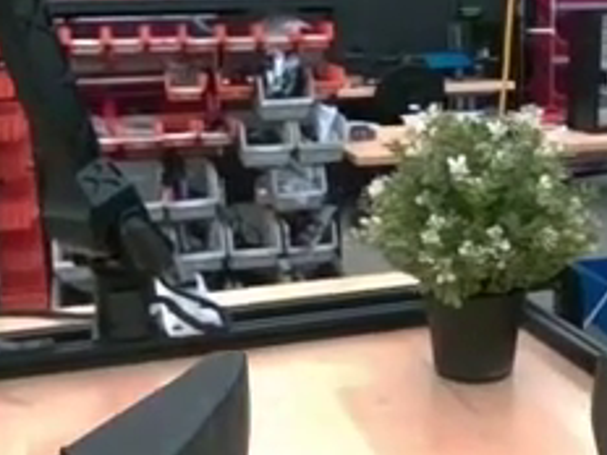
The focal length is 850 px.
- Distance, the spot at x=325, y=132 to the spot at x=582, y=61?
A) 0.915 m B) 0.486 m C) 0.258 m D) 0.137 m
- A)
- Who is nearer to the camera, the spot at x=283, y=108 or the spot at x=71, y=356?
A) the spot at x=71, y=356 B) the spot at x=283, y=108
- A)
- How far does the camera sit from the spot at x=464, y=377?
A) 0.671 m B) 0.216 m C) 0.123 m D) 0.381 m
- A)
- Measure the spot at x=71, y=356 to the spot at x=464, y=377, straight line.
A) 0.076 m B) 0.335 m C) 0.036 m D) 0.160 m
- B)
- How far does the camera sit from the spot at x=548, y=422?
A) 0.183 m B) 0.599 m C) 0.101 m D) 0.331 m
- B)
